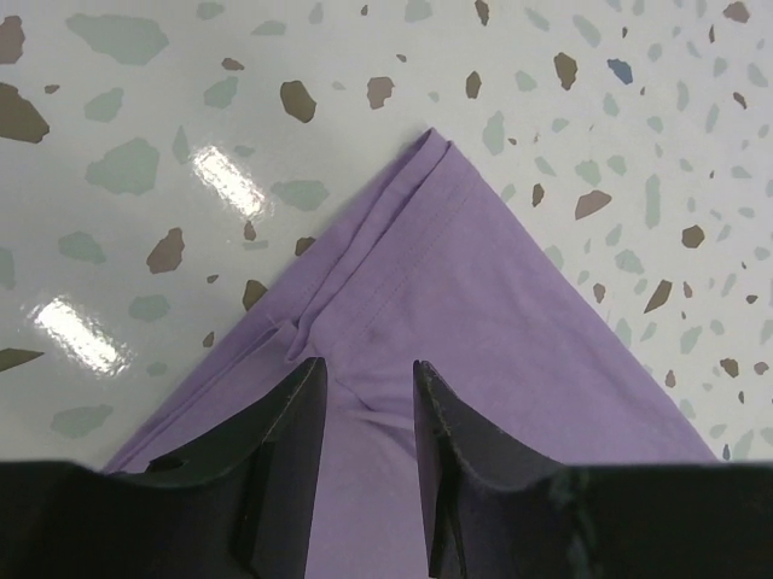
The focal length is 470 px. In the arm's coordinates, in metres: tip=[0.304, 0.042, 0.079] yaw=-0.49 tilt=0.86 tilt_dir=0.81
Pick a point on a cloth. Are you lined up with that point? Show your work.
Cloth: at (428, 272)
Going straight down, the gripper lands at: (327, 343)
Error right in the picture ≈ 0.047 m
Error up in the picture ≈ 0.032 m
Picture right, in the arm's axes = (cos(yaw), sin(yaw)) = (cos(-0.49), sin(-0.49)) = (0.882, -0.471)
Picture up, in the arm's axes = (-sin(yaw), cos(yaw)) = (0.471, 0.882)
Move = error right * picture right + error up * picture up = 0.047 * (0.882, -0.471) + 0.032 * (0.471, 0.882) = (0.057, 0.006) m
Target = tip + move = (0.304, 0.042) + (0.057, 0.006) = (0.361, 0.048) m
Distance to move = sqrt(0.057^2 + 0.006^2) = 0.057 m
Lined up (within 0.02 m)? 0.057 >= 0.02, so no
